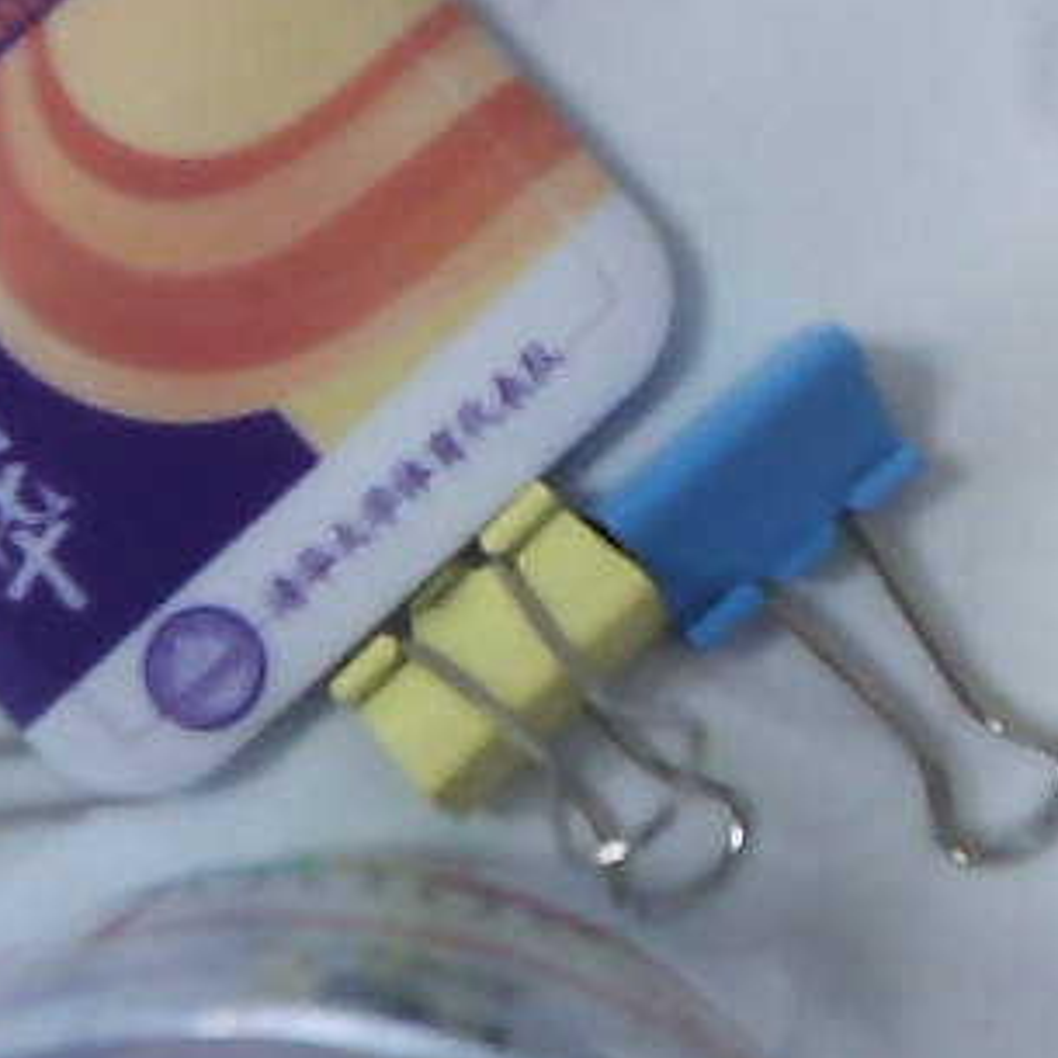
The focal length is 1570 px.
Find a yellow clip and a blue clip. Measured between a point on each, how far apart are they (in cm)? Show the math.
Yellow clip: at (438, 733), depth ≈ 13.4 cm
Blue clip: at (740, 508), depth ≈ 13.5 cm
Gap across the image ≈ 3.2 cm
Depth gap = 13.5 − 13.4 = 0.1 cm
Distance = √(gap across the image² + depth gap²) = √(3.2² + 0.1²) = 3.2 cm
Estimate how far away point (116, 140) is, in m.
0.13
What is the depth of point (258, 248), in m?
0.13
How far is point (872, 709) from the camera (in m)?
0.14
